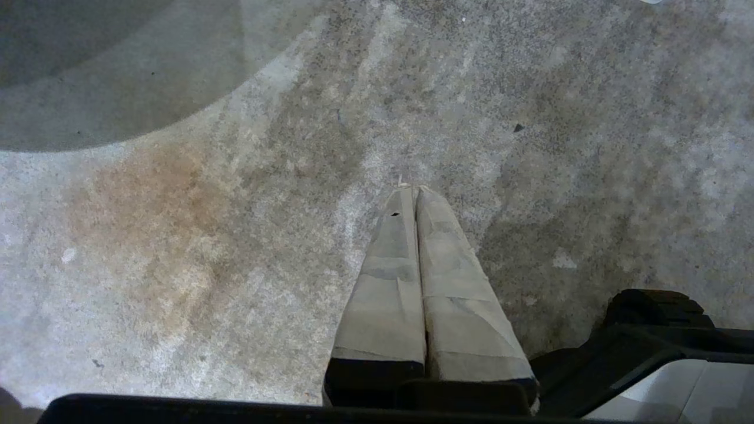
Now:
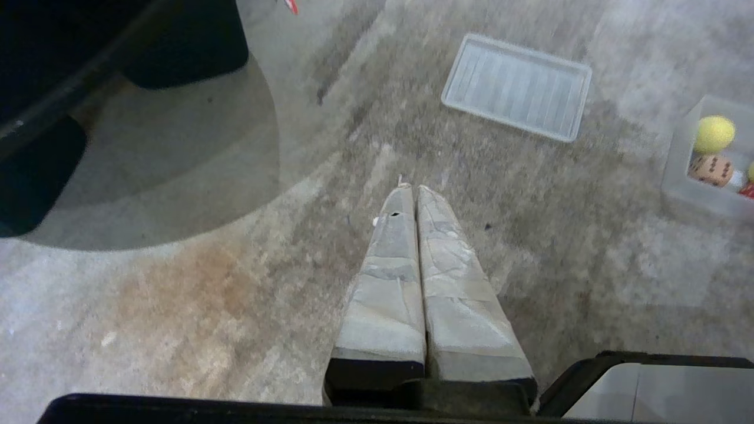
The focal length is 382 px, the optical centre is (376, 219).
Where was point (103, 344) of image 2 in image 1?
[64, 260]
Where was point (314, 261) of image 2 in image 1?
[297, 169]
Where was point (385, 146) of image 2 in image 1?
[388, 6]
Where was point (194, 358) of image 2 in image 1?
[168, 278]
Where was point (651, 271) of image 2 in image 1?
[713, 191]
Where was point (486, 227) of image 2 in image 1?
[517, 128]
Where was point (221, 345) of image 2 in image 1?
[196, 264]
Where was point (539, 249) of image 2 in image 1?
[579, 159]
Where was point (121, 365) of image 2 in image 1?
[90, 283]
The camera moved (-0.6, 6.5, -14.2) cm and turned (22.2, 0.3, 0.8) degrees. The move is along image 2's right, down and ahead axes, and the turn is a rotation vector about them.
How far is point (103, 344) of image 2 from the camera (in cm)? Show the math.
Match in image 1: (64, 260)
Lens distortion: small
With the camera's turn undone = (64, 260) rotated by (-22.2, -0.3, -0.8) degrees = (21, 431)
Shift in y = 431 − 344 = 87 px
Pixels from centre = 431 − 219 = 212 px
Depth = (focal length × move down − pixels from centre × move ahead) / shift = (382 × 6.5 − 212 × (-14.2)) / 87 = (2483 − (-3010.4)) / 87 = 5493.4 / 87 = 63.1 cm
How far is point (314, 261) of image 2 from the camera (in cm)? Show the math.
Match in image 1: (297, 169)
Lens distortion: small
With the camera's turn undone = (297, 169) rotated by (-22.2, -0.3, -0.8) degrees = (293, 321)
Shift in y = 321 − 261 = 60 px
Pixels from centre = 321 − 219 = 102 px
Depth = (focal length × move down − pixels from centre × move ahead) / shift = (382 × 6.5 − 102 × (-14.2)) / 60 = (2483 − (-1448.4)) / 60 = 3931.4 / 60 = 65.5 cm
